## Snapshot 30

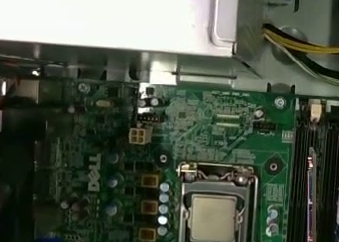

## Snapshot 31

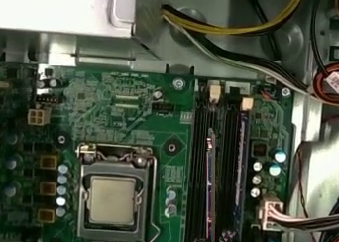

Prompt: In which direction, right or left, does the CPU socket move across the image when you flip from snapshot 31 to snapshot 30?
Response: Right.

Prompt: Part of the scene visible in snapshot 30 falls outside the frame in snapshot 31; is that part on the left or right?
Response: Left.

